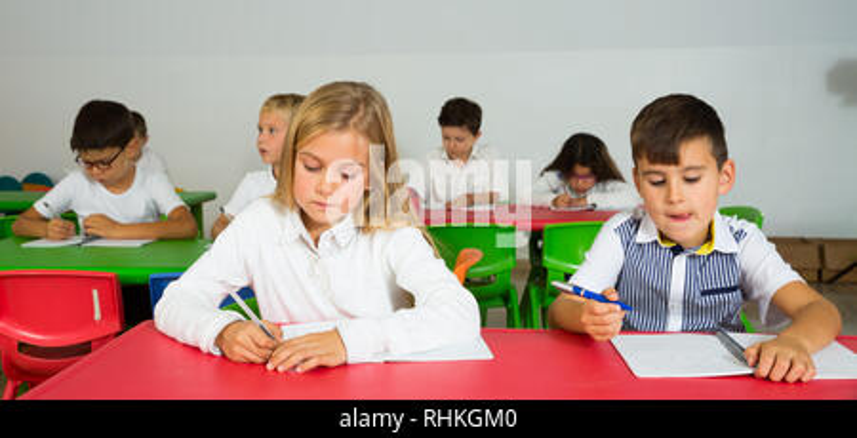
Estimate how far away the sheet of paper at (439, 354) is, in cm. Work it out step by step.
Endpoints: (283, 336), (493, 355)
True span ≈ 35.3 cm
Span in pixels = √((493 − 283)² + (355 − 336)²) = 211 px
Focal length ≈ 640 px
Distance from the camera = focal length × true span / span in pixels = 640 × 35.3 / 211 = 107.1 cm
